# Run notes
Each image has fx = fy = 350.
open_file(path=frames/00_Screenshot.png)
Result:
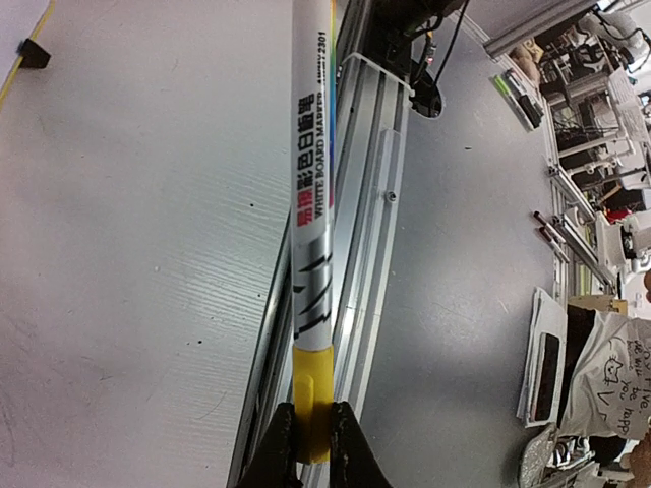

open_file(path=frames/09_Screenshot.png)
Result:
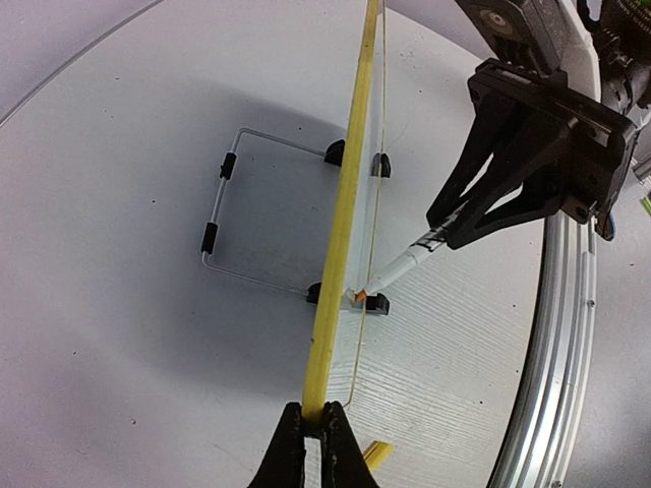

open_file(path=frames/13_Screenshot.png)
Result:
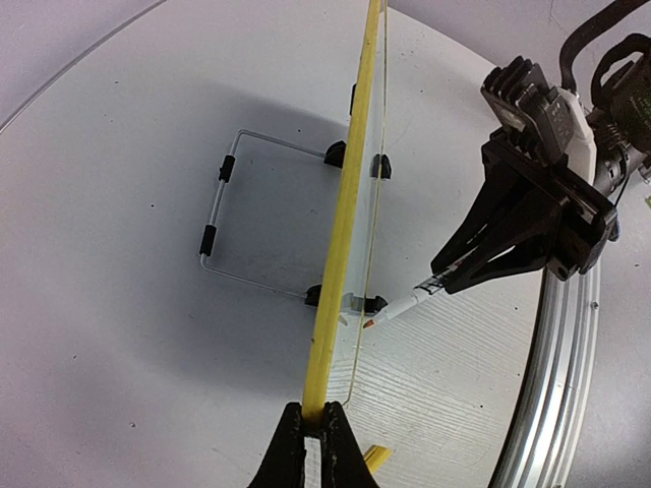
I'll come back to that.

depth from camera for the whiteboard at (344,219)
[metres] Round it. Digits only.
0.10
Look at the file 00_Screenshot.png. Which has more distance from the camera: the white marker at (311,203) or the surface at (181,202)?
surface at (181,202)
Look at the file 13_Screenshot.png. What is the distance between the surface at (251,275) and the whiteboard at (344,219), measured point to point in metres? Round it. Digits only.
0.22
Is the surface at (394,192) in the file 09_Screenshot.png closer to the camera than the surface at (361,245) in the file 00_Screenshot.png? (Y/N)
N
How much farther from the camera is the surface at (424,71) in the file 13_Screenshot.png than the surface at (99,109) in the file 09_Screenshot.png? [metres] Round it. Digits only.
0.14
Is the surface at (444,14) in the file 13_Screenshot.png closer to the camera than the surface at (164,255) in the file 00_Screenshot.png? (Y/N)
N
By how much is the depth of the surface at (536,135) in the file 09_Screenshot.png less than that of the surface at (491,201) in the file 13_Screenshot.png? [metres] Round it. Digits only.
0.06
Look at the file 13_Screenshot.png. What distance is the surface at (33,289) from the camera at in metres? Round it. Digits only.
0.25
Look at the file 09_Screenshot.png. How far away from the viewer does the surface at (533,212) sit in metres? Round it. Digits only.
0.17
